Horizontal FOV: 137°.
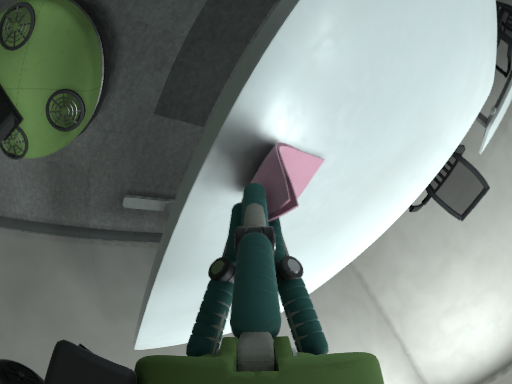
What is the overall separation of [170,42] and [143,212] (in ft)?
2.997

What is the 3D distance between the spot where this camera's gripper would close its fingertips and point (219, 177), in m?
0.056

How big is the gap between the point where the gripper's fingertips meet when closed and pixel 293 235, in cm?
19.6

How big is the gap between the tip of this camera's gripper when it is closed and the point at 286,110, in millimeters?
80

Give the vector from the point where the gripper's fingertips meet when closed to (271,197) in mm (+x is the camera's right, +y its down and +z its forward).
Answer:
(10, -10, 1)

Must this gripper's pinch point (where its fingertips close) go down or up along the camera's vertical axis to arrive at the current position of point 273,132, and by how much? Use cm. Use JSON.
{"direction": "up", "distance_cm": 6.0}

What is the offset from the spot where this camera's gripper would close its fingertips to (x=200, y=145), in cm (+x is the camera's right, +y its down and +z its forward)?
(-4.4, -5.1, 3.3)

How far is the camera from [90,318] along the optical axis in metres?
0.682

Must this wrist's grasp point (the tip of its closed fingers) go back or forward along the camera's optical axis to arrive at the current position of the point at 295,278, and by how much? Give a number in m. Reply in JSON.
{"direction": "back", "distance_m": 0.036}

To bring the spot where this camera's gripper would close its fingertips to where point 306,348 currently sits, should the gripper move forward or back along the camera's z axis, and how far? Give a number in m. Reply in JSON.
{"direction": "back", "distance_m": 0.061}

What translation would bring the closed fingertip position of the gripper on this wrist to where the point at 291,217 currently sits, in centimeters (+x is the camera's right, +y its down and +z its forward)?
(4.6, 1.9, 13.7)

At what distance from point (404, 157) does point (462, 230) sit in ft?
6.638

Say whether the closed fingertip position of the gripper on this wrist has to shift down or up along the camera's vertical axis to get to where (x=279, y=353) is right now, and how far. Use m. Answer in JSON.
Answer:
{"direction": "down", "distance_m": 0.021}

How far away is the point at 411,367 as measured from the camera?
4.261 ft

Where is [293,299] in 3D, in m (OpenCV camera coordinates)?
(0.017, 0.049, 0.089)

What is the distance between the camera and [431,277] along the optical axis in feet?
4.933

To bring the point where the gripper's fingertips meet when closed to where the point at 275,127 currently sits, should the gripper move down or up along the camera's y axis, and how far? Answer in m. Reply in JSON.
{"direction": "up", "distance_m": 0.063}

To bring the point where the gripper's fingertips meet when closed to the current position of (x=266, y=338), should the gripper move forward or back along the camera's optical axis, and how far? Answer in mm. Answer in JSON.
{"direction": "back", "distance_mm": 90}

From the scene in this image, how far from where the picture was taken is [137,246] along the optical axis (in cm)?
115.2

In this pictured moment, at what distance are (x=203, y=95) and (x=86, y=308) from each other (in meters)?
1.151
